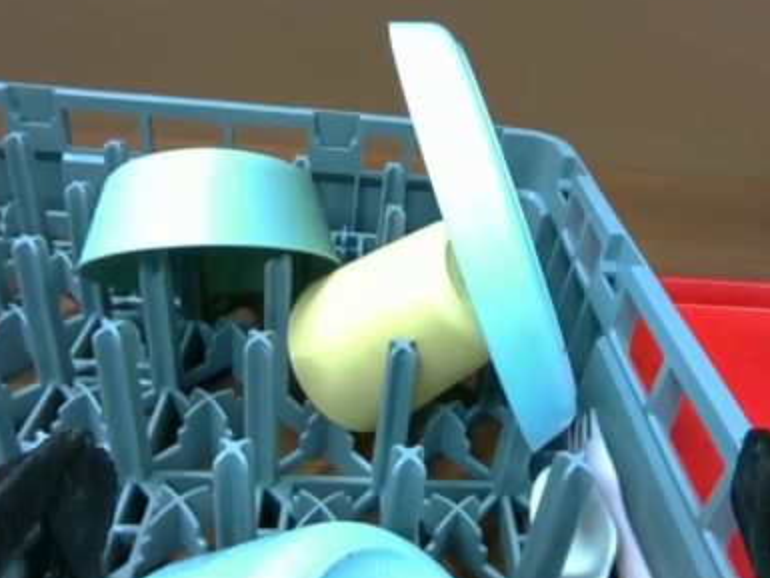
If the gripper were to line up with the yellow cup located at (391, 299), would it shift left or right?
Should be left.
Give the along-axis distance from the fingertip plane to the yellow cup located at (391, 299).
It's 15.5 cm.
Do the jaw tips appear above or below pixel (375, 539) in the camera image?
In the camera image, the jaw tips are above pixel (375, 539).
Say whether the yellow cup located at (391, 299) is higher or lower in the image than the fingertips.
The yellow cup located at (391, 299) is higher in the image.
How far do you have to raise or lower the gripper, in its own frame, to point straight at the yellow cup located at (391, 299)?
The gripper should go 6.8 cm down.
